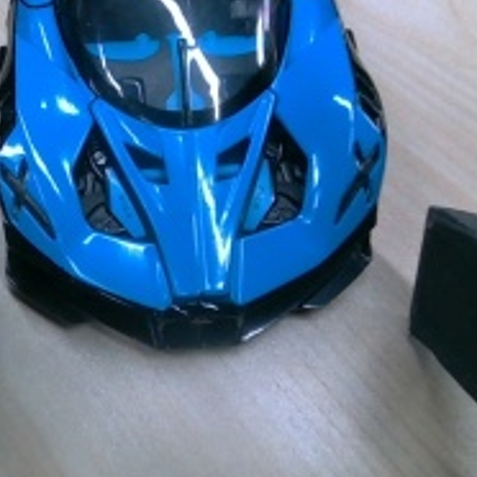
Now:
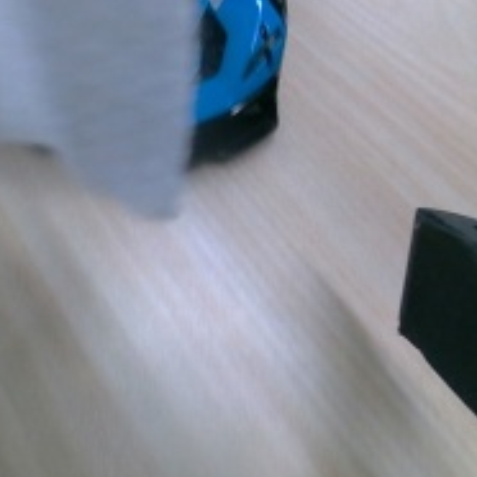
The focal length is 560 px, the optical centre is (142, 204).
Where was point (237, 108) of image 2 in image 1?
[327, 256]
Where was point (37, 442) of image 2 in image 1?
out of view
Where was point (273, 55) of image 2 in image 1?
[371, 181]
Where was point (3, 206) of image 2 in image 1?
[22, 410]
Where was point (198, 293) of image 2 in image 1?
out of view
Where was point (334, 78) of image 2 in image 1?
[429, 174]
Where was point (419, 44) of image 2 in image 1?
out of view
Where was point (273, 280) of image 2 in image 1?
out of view
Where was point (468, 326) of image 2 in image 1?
on the gripper
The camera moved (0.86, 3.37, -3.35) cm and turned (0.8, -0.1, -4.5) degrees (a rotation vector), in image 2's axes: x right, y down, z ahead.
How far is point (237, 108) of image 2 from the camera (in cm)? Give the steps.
In image 1: (327, 256)
Lens distortion: small
With the camera's turn undone = (327, 256) rotated by (-0.8, 0.1, 4.5) degrees = (323, 278)
Shift in y = 278 - 108 = 170 px
Pixels from centre = 278 - 204 = 74 px
Depth = (focal length * move down - pixels from centre * move ahead) / shift = (560 * 3.37 - 74 * (-3.35)) / 170 = (1887.2 - (-247.9)) / 170 = 2135.1 / 170 = 12.6 cm
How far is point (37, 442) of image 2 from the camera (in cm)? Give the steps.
In image 1: out of view, so can't triangulate
Depth ~ 10.3 cm
